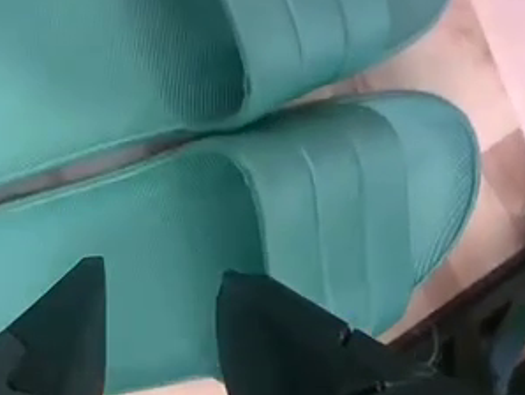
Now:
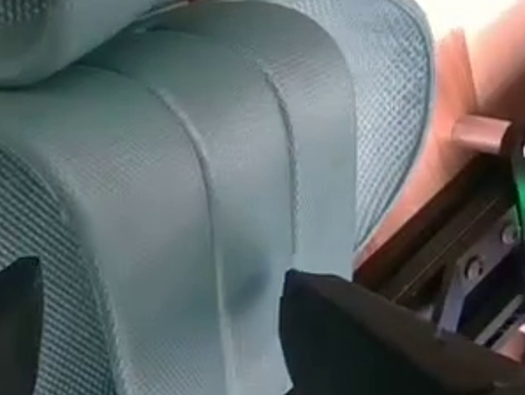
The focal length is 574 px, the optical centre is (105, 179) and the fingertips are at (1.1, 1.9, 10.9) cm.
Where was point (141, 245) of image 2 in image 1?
[283, 223]
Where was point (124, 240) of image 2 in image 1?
[273, 214]
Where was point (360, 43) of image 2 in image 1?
[417, 132]
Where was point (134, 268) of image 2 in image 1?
[277, 229]
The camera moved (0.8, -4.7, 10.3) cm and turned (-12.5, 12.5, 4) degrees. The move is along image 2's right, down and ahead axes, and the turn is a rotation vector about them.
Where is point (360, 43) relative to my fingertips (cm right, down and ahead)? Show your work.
Match in image 1: (417, 132)
Lens distortion: small
Corrected for the turn = (417, 132) rotated by (12.5, -12.5, -4) degrees = (271, -6)
Shift in x = 271 - 360 = -89 px
Pixels from centre = 271 - 105 = 166 px
Depth = (focal length × move right - pixels from centre × move ahead) / shift = (574 × 0.8 - 166 × 10.3) / (-89) = (459.2 - 1709.8) / (-89) = -1250.6 / (-89) = 14.1 cm
Right of the camera = (x - centre x) × depth / focal length = (360 - 105) × 14.1 / 574 = 6.3 cm
Down from the camera = (y - centre y) × depth / focal length = (43 - 179) × 14.1 / 574 = -3.3 cm
From the fingertips = (right, down, depth) - fingertips = (6.3, -3.3, 14.1) - (1.1, 1.9, 10.9) = (5.2, -5.2, 3.2) cm
Between the fingers? no
